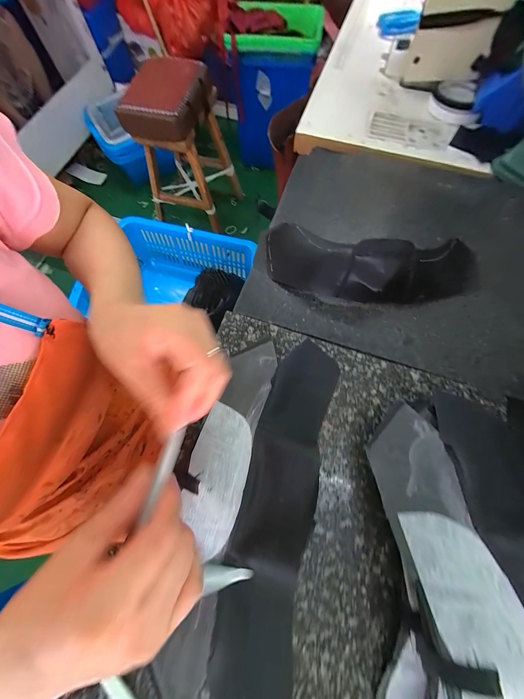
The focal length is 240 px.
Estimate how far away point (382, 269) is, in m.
0.272
